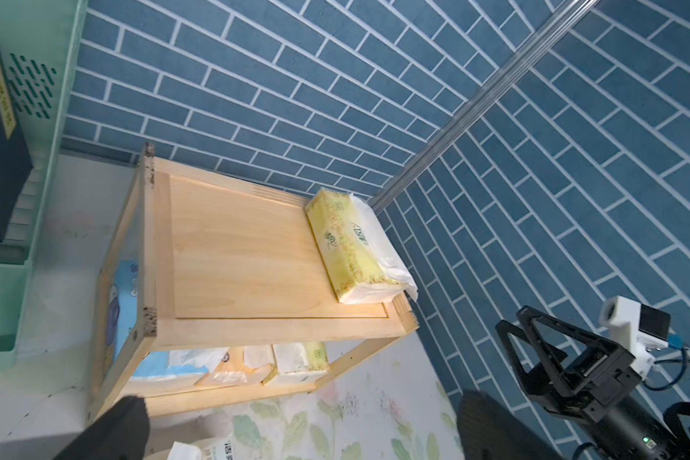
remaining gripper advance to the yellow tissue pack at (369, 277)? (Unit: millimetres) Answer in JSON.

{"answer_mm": 217}

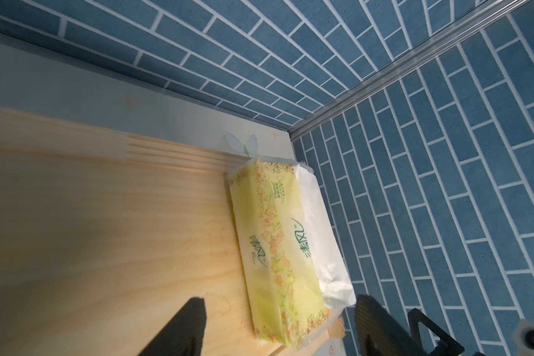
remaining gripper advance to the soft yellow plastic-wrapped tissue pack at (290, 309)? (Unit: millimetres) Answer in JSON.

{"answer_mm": 29}

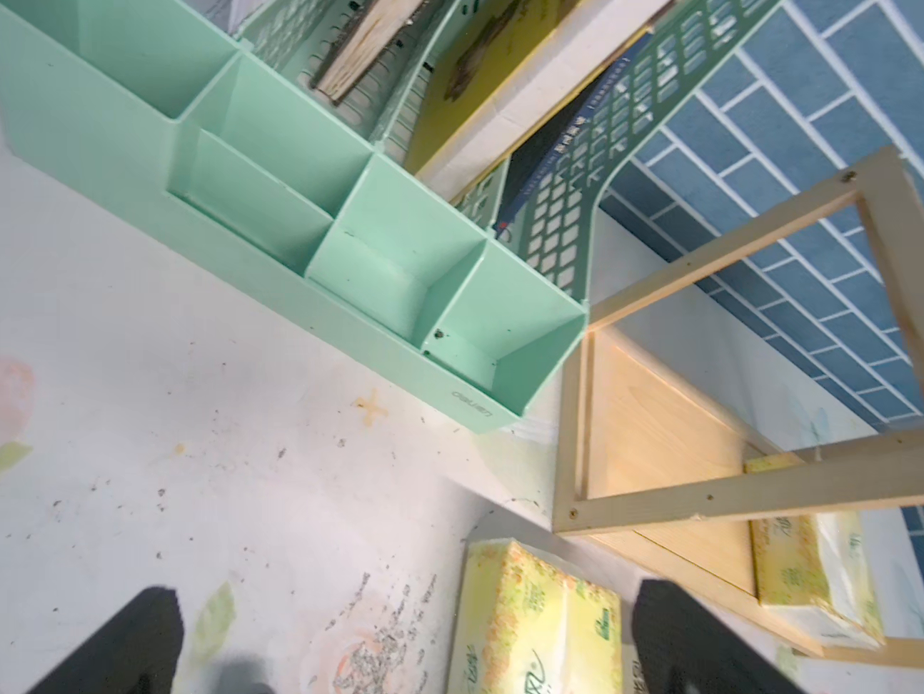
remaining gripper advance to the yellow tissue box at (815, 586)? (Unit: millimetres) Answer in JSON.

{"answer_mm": 177}

